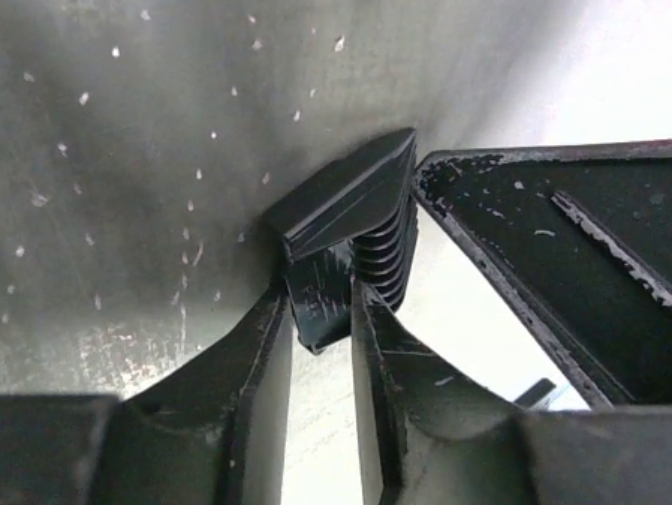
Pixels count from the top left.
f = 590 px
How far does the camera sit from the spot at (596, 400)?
approximately 10.9 centimetres
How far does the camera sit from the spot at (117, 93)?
approximately 9.1 centimetres
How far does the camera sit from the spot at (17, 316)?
approximately 10.2 centimetres
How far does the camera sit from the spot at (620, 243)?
approximately 11.4 centimetres
